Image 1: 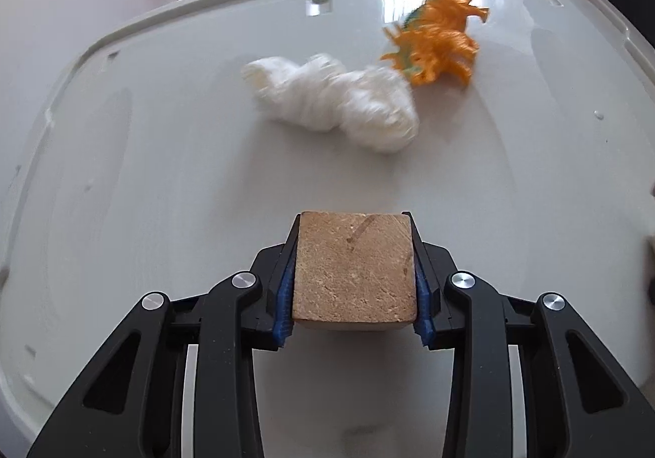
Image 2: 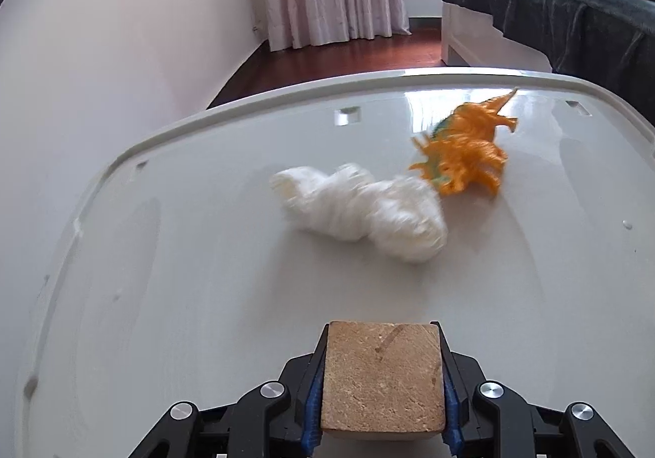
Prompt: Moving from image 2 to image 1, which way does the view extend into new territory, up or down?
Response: down

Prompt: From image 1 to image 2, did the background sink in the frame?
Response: yes

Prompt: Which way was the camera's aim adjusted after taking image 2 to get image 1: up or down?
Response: down

